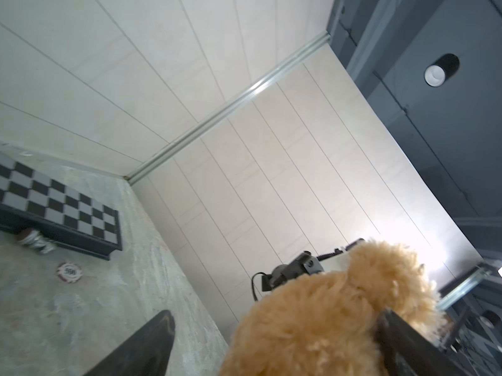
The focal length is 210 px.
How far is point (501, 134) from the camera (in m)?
1.904
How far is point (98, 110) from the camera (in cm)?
52.8
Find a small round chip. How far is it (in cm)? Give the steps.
Position in the image: (68, 271)
Edge pixels: (60, 264), (77, 280)
Size in the image = √((77 - 60)² + (280 - 264)²) = 23 px
Actual size ≈ 4.1 cm
Depth = focal length × actual size / size in the image = 210 × 4.1 / 23 = 37.4 cm
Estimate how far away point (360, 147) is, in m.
0.859
